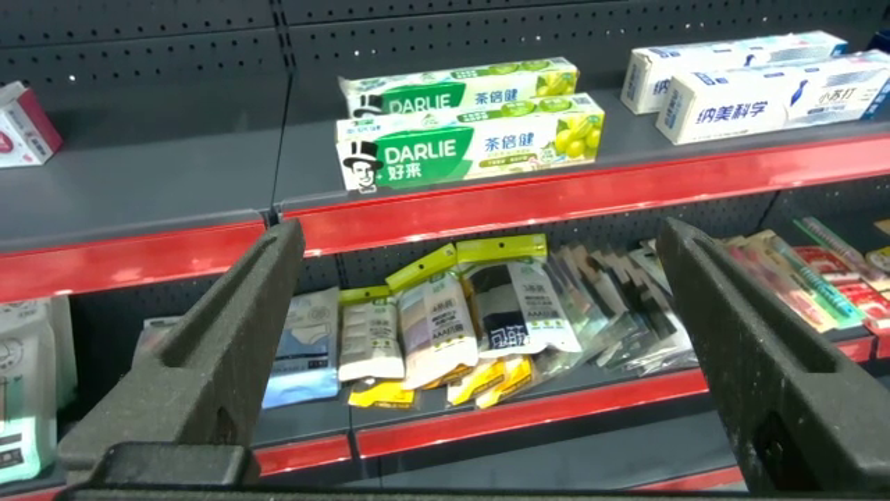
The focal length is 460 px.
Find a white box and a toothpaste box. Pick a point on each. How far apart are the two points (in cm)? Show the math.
White box: pixel (29, 137), depth ≈ 43.6 cm
Toothpaste box: pixel (730, 103), depth ≈ 42.1 cm
Gap across the image ≈ 66.5 cm
Depth gap = 43.6 - 42.1 = 1.5 cm
Total distance = √(gap across the image² + depth gap²) = √(66.5² + 1.5²) = 66.5 cm
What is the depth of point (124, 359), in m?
0.802
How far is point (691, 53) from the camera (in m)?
0.470
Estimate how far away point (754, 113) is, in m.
0.435
